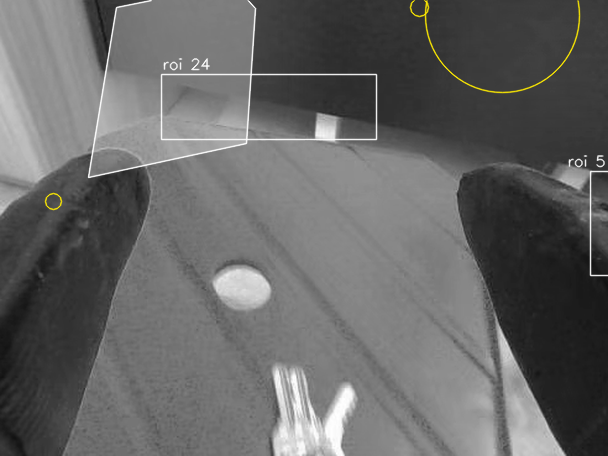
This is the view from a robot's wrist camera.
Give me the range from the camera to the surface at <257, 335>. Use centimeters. Approximately 22.7 cm
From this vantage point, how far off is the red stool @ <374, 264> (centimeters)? Approximately 26.1 cm
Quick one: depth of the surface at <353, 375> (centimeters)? Approximately 21.9 cm
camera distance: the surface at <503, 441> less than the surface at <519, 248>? Nope
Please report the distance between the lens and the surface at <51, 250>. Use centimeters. Approximately 6.1 cm
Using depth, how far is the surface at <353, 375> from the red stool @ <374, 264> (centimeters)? Approximately 6.3 cm
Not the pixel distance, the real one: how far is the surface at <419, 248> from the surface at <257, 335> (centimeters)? Approximately 10.0 cm
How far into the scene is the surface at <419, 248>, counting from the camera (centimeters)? Approximately 27.0 cm
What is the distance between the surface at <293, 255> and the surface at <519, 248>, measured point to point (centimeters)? Approximately 18.1 cm
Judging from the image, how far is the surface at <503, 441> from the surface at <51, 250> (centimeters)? Approximately 20.5 cm
